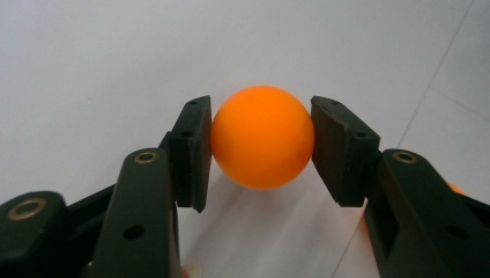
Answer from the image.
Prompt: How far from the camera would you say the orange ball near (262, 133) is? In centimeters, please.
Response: It's roughly 8.9 cm from the lens.

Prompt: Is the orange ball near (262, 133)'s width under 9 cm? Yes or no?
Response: yes

